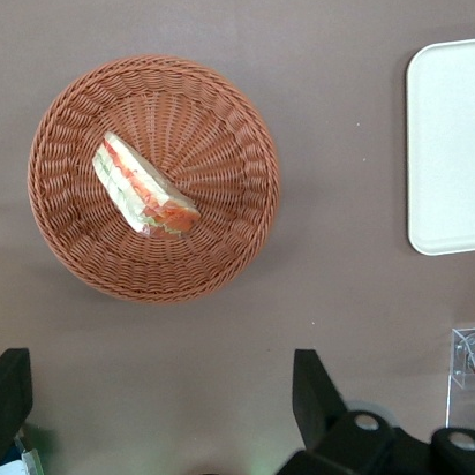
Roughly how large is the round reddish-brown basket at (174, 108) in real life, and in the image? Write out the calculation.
Physical size ≈ 29.0 cm
Opposite edges: (28, 179), (278, 179)
Size in the image = 278 - 28 = 250 px
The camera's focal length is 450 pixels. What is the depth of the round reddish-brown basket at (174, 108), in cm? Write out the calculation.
Distance from the camera = focal length * physical size / size in the image = 450 * 29.0 / 250 = 52.2 cm
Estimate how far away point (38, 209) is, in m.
0.527
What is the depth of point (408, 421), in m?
0.660
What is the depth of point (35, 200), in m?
0.523
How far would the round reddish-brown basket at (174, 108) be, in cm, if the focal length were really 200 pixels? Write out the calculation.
Distance from the camera = focal length * physical size / size in the image = 200 * 29.0 / 250 = 23.2 cm
